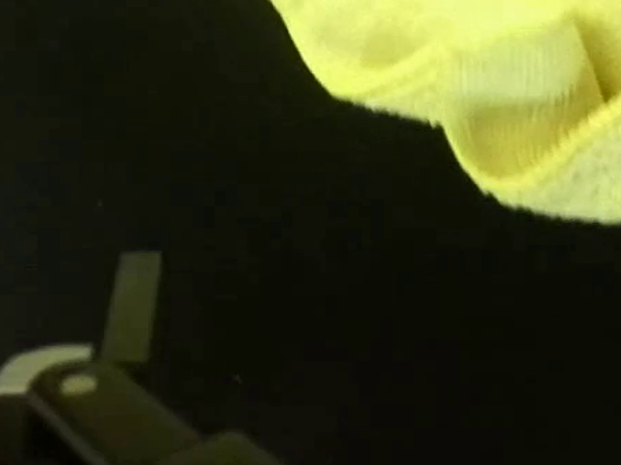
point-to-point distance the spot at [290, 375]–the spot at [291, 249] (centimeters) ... 6.6
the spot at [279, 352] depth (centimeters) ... 42.8
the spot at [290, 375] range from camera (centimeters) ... 43.3
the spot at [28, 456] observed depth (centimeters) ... 11.2
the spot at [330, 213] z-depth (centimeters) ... 37.6
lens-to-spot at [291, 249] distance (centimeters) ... 39.5
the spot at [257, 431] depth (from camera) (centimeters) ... 46.3
